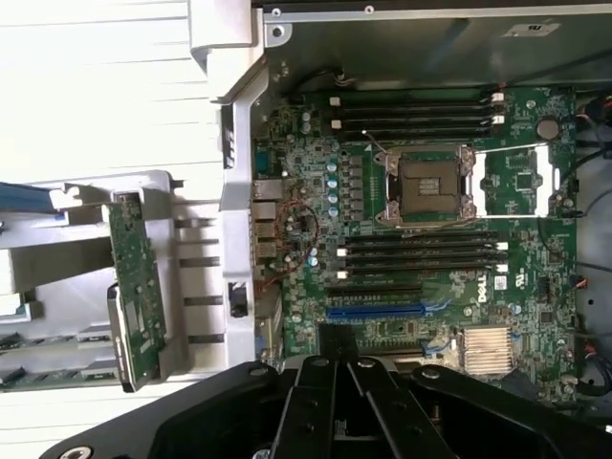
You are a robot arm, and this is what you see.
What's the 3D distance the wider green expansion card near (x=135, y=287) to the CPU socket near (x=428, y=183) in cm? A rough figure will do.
28
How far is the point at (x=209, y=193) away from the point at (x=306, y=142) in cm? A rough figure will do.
11
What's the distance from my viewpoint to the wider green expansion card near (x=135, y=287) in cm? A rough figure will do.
32
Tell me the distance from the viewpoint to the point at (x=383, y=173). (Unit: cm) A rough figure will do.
36
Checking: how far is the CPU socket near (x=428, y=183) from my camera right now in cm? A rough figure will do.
36
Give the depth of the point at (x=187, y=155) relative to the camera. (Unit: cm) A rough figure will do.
38
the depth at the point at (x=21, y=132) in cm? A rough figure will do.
38
